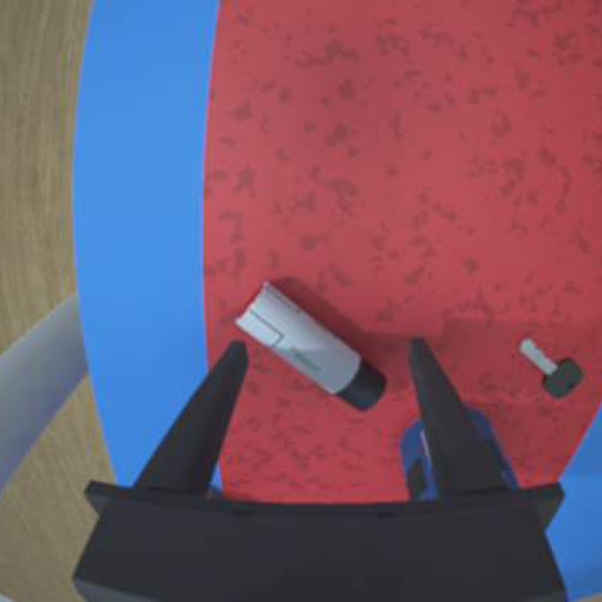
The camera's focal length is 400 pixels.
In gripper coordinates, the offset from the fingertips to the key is 12 centimetres to the right, 3 centimetres down and 2 centimetres forward.
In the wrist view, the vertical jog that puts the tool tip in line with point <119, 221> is 5 centimetres up.
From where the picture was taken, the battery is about 16 centimetres away.
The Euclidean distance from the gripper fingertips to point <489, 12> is 16 centimetres.
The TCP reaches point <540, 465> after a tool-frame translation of 14 centimetres to the right, 11 centimetres down and 2 centimetres forward.
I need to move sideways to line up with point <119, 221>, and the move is 9 centimetres to the left.
